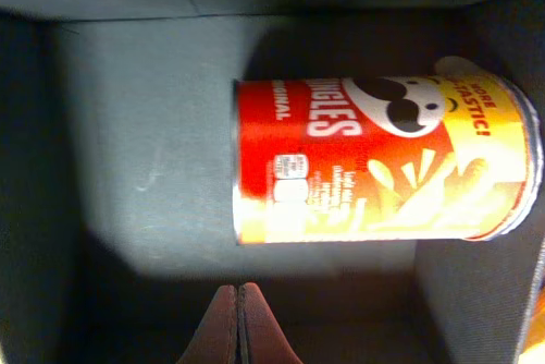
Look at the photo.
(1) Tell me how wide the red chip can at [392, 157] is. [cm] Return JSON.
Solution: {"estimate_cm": 6}
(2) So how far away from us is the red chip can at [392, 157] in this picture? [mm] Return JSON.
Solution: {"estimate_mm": 117}
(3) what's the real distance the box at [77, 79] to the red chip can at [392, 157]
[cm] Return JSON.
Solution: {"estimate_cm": 15}
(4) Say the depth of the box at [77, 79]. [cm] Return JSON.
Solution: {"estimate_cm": 18}
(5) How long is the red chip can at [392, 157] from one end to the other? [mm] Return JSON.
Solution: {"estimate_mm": 103}
